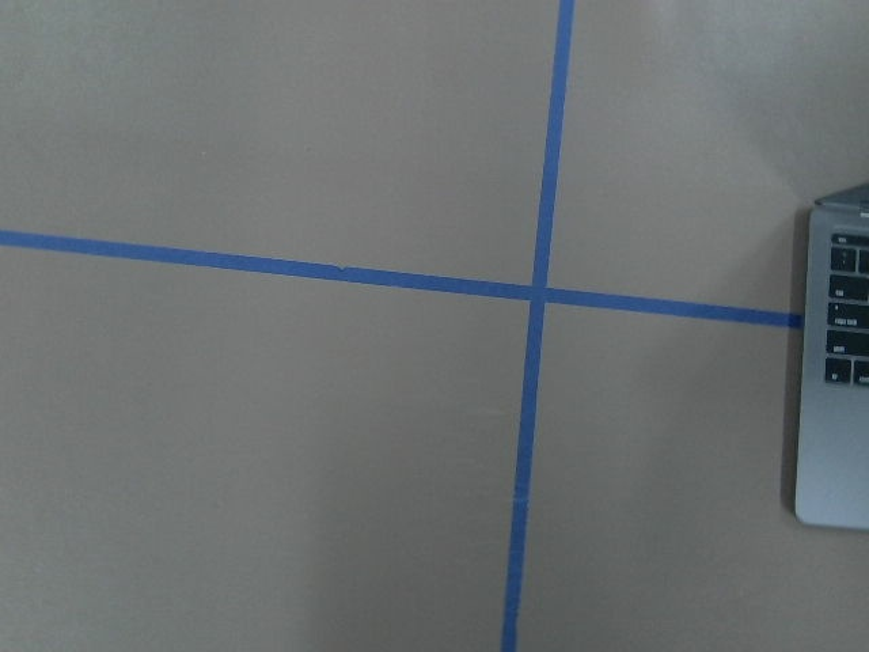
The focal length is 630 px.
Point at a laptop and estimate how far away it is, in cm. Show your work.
Pixel: (834, 394)
Opposite edges: (832, 196), (832, 526)
Apparent span = 526 − 196 = 330 px
Actual span ≈ 21.7 cm
Distance = focal length × actual span / apparent span = 630 × 21.7 / 330 = 41.4 cm
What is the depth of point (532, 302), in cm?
42.3
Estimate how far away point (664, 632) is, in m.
0.410
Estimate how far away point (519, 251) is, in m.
0.425
